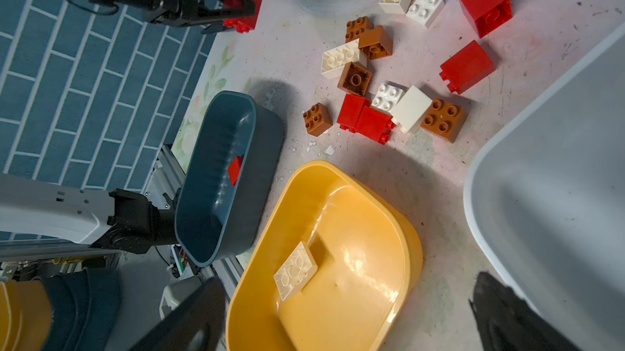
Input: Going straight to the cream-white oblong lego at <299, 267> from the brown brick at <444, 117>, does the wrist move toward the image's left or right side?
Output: left
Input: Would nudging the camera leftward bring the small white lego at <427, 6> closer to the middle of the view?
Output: no
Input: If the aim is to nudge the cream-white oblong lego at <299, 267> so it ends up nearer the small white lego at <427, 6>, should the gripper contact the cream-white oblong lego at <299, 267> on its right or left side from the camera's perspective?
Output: left
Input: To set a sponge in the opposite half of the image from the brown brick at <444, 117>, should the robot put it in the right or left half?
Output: left
